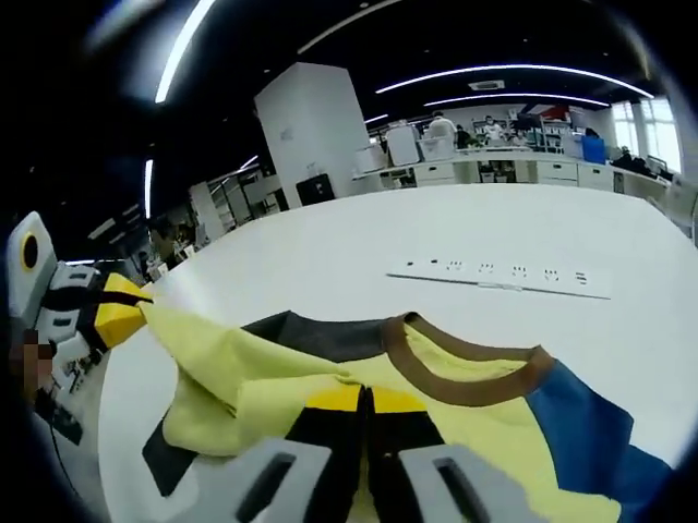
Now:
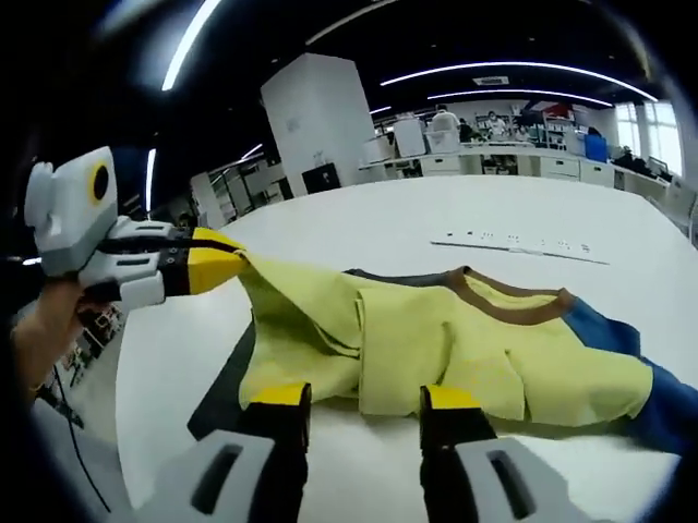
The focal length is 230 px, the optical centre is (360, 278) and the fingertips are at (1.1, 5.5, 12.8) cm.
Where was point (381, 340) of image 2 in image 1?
[257, 428]
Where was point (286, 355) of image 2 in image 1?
[197, 410]
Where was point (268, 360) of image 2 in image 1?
[184, 407]
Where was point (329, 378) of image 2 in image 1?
[230, 438]
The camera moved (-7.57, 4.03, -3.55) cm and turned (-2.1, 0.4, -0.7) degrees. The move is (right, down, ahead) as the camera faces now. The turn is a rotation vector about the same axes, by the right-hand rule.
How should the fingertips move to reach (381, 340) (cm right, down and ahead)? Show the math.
In image 1: (257, 428)
Lens distortion: too large to triangulate
Depth ≈ 13.4 cm
Right of the camera = (x − centre x) × depth / focal length = (381 − 360) × 13.4 / 230 = 1.2 cm
Down from the camera = (y − centre y) × depth / focal length = (340 − 278) × 13.4 / 230 = 3.6 cm
Offset = (right, down, depth) − fingertips = (1.2, 3.6, 13.4) − (1.1, 5.5, 12.8) = (0.1, -1.9, 0.6) cm
Between the fingers? no
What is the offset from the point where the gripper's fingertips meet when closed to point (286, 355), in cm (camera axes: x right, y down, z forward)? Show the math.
In image 1: (197, 410)
Lens distortion: too large to triangulate
Depth ≈ 16.8 cm
Right of the camera ≈ -5.8 cm
Down from the camera ≈ 6.1 cm
Offset = (right, down, depth) − fingertips = (-5.8, 6.1, 16.8) − (1.1, 5.5, 12.8) = (-6.9, 0.6, 4.0) cm
Between the fingers? no
